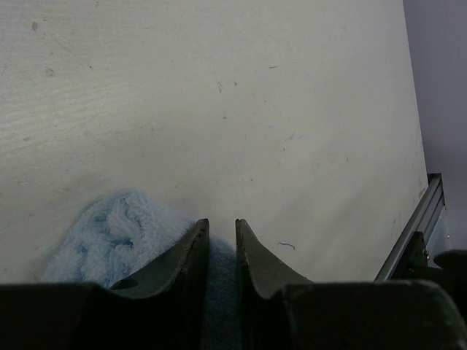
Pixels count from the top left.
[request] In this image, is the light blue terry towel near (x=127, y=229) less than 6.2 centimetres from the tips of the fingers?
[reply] yes
